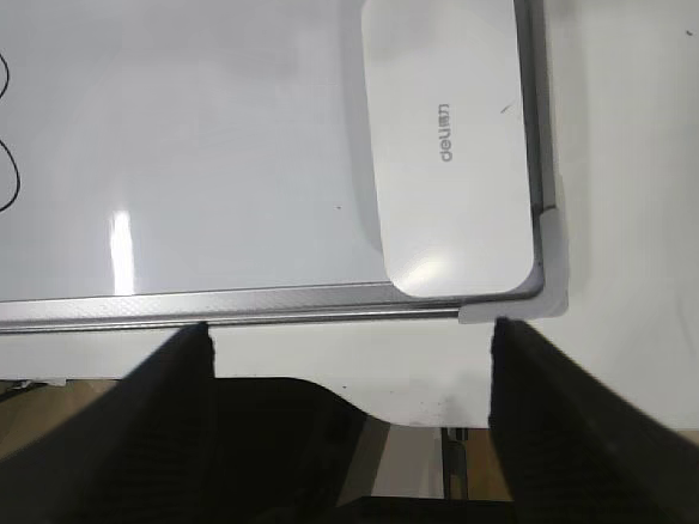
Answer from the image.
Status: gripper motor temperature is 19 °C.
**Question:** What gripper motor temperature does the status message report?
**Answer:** The reported gripper motor temperature is 19 °C.

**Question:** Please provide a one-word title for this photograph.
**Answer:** Whiteboard

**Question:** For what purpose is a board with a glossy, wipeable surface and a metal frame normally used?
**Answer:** Writing and erasing marker notes

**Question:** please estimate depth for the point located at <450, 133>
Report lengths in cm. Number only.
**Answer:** 24.1

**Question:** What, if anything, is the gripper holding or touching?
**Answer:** The gripper does not appear to be holding or touching anything.

